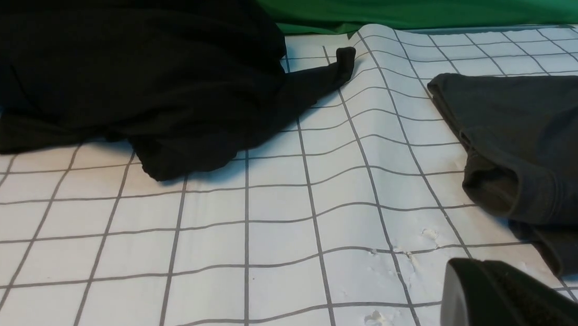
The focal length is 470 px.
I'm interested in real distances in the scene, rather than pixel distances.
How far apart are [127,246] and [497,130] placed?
1.007 feet

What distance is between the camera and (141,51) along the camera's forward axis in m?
0.365

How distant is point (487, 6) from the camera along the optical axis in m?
0.581

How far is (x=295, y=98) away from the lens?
0.449m

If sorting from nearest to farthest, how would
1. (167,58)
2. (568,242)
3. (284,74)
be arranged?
(568,242) < (167,58) < (284,74)

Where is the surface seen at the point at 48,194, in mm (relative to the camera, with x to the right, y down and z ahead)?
(-182, 24, 364)

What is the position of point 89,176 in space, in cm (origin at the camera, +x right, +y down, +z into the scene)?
(-15.7, 1.1, 38.0)

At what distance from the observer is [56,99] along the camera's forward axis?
0.380m

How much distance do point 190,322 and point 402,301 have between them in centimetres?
12.2

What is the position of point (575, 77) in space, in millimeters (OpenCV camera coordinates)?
(283, -84, 461)

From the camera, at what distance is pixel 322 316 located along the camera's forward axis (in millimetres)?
268

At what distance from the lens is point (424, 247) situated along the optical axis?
30.6cm

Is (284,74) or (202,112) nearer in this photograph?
(202,112)

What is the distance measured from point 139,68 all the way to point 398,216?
220mm

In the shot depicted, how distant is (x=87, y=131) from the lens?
1.306 ft

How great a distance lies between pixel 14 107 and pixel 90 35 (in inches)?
3.73

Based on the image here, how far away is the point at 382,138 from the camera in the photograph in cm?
40.1

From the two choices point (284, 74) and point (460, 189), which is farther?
point (284, 74)

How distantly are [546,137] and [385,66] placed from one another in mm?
172

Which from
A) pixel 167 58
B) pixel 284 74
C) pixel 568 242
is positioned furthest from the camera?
pixel 284 74

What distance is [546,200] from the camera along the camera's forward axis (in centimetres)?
28.1

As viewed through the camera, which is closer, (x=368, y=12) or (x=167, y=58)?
(x=167, y=58)

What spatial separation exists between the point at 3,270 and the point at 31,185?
8.8cm
